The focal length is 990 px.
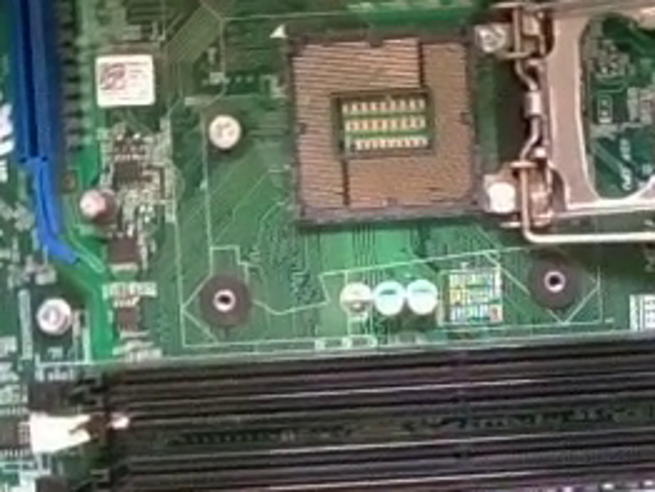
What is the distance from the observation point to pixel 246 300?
22.5 cm

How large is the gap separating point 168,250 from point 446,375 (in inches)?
2.70

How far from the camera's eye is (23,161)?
0.218 m

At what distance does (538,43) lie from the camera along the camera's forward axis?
0.714ft

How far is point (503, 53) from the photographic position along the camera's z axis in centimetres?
21.9

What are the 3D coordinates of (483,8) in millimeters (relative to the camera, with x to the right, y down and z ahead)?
(35, -53, 221)

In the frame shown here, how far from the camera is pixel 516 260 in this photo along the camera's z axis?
0.222 metres

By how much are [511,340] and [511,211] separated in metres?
0.029

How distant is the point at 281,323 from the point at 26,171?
0.220 ft

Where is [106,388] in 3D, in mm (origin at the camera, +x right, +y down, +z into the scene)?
(-48, 31, 218)

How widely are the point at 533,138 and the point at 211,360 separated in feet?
0.284

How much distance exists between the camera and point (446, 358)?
21.7cm

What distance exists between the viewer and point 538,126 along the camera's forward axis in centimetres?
21.5

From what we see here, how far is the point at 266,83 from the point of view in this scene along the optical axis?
0.225m

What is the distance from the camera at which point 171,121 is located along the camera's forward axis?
0.226 metres

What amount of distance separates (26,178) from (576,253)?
125 millimetres

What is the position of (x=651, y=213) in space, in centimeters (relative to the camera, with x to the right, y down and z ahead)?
(7.3, -0.7, 21.8)

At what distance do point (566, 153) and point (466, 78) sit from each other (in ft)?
0.092
